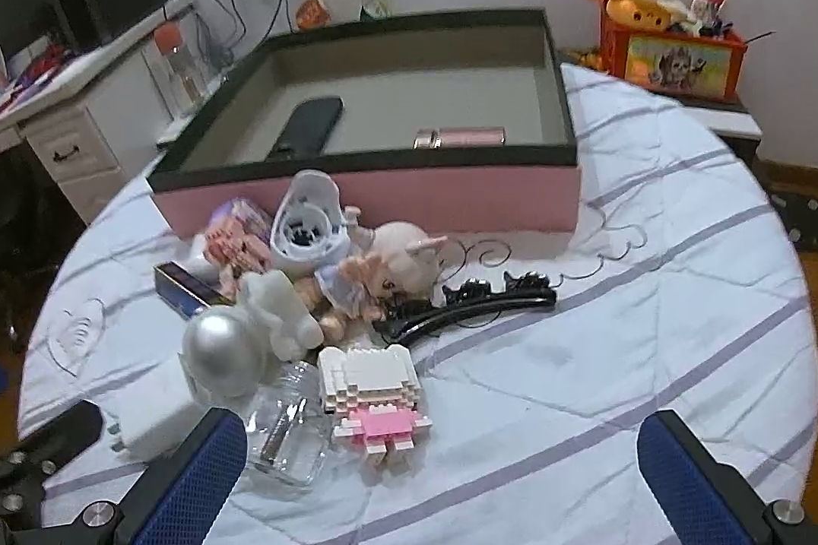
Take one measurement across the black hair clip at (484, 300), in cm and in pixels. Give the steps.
Physical size ≈ 9.1 cm
Opposite edges: (377, 329), (548, 284)
Size in pixels = √((548 − 377)² + (329 − 284)²) = 177 px
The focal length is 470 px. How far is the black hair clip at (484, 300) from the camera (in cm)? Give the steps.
Distance = focal length × physical size / size in pixels = 470 × 9.1 / 177 = 24.2 cm
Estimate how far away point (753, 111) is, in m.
1.122
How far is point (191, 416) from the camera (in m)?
0.205
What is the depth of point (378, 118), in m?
0.371
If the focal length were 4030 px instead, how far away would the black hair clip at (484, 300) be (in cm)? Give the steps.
Distance = focal length × physical size / size in pixels = 4030 × 9.1 / 177 = 207.2 cm
